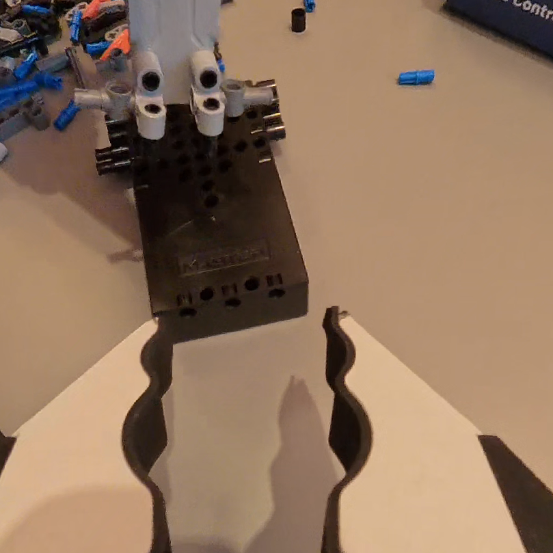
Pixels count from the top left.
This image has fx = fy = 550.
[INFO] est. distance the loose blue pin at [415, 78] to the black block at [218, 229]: 129 millimeters
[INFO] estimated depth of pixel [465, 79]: 282 millimeters
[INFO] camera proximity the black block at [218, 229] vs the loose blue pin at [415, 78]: The black block
